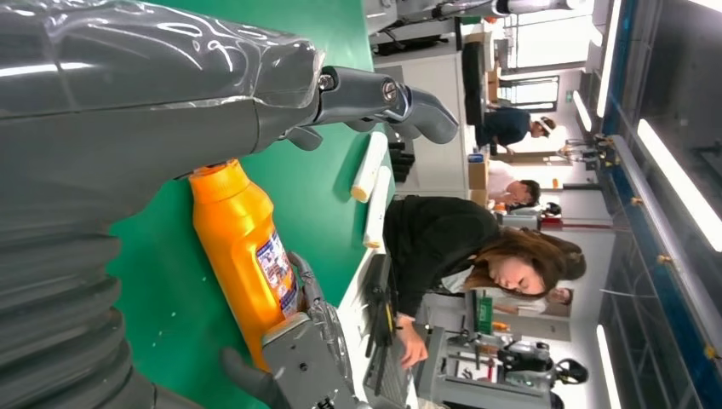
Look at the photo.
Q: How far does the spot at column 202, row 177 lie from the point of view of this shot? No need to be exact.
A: The spot at column 202, row 177 sits about 0.35 m away.
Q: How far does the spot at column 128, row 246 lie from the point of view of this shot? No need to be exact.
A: The spot at column 128, row 246 sits about 0.32 m away.
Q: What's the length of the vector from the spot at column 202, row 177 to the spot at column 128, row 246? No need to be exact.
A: Approximately 0.09 m.
